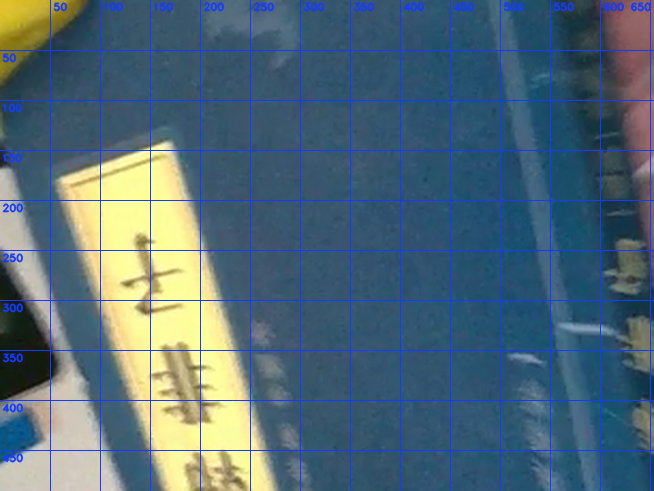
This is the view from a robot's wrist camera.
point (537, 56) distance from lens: 97 mm.
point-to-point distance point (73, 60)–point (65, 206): 30 mm.
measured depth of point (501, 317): 112 mm.
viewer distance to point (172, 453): 175 mm.
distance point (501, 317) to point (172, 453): 88 mm.
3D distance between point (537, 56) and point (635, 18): 191 mm.
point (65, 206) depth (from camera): 177 mm.
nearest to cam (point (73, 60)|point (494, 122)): Point (494, 122).
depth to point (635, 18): 264 mm.
